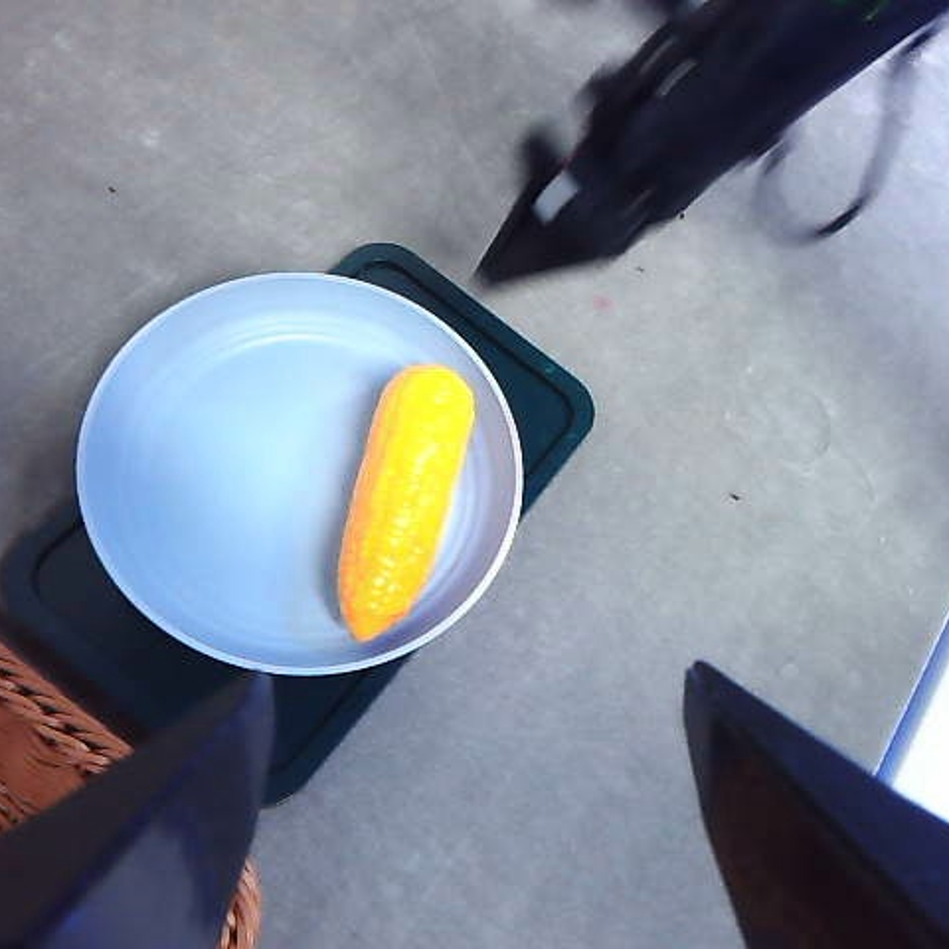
Prompt: whats closer to the camera the orange-yellow corn or the flat black tray
Response: The orange-yellow corn.

Prompt: What's the minimum gripper opening that fits around the orange-yellow corn? Don't use digits.
Response: Five centimetres.

Prompt: From the image, estimate how long the orange-yellow corn really is. Don't use digits.
Response: Fourteen centimetres.

Prompt: How far is the light-blue plate from me, looking through this camera? Don't use digits.
Response: Forty-four centimetres.

